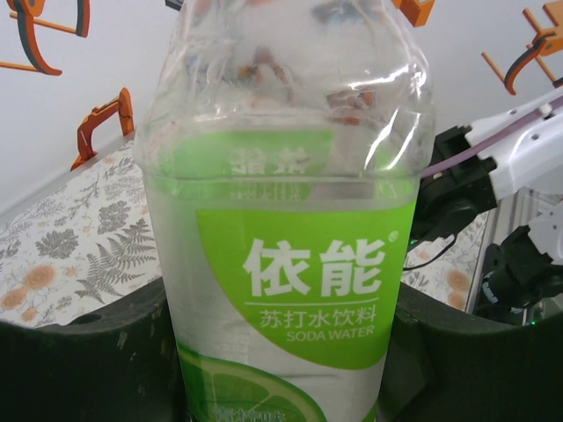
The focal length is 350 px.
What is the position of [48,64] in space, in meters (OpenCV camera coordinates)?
(-0.371, -0.238, 0.552)

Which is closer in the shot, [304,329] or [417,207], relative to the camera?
[304,329]

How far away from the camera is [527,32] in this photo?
0.582 metres

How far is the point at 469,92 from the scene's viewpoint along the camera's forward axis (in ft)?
2.259

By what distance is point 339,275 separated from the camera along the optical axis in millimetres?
65

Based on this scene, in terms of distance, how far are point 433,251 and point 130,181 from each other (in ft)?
1.869

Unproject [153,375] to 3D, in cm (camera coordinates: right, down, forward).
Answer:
(-2.8, 3.6, 7.6)

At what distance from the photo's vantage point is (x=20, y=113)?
547mm

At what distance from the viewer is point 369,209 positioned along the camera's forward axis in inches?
2.39

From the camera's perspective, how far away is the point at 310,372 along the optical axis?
0.247ft

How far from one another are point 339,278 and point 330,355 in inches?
0.78

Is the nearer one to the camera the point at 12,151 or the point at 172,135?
the point at 172,135

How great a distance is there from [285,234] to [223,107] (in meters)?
0.026

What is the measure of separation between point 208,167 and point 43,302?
0.550 m

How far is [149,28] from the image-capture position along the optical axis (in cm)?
68.9

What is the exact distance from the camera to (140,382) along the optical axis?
7.0 cm

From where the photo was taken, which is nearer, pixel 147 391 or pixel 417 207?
pixel 147 391
